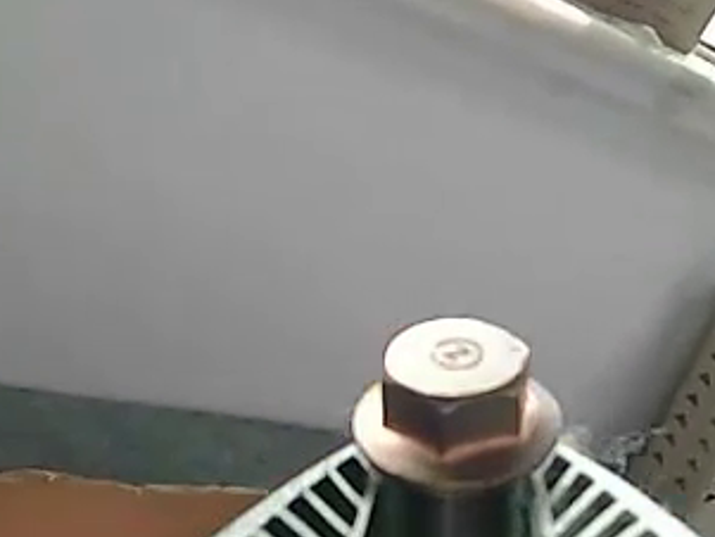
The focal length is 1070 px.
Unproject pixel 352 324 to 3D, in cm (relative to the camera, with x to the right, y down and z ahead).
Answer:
(-0.2, 3.0, 58.6)

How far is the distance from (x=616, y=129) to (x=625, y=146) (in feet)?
0.04

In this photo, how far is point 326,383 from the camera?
1.965 ft

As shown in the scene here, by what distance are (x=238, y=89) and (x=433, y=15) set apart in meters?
0.10

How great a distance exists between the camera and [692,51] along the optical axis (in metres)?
0.59

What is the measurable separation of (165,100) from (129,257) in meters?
0.08

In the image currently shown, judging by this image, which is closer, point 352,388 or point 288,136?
point 288,136

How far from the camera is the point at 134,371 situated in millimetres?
552

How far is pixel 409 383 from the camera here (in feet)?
0.38

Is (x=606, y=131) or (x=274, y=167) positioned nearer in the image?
(x=274, y=167)

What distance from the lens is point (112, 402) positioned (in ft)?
1.82

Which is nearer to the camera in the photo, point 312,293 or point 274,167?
point 274,167

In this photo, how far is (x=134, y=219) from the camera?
51.1cm

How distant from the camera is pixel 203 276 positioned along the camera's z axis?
0.54 meters

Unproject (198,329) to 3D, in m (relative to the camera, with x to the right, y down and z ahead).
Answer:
(-0.079, 0.031, 0.553)

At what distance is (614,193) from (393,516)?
514 mm

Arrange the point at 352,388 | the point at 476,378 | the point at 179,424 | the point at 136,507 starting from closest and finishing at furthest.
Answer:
the point at 476,378 → the point at 136,507 → the point at 179,424 → the point at 352,388

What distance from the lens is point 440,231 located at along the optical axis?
57.7cm

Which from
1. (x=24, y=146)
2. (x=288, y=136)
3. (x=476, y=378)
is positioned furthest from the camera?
(x=288, y=136)

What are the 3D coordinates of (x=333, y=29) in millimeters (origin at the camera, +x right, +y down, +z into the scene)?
(-10, -109, 498)

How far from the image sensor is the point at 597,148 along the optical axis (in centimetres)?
58.6

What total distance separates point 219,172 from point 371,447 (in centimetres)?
40.5

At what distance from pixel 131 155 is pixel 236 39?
0.07 m
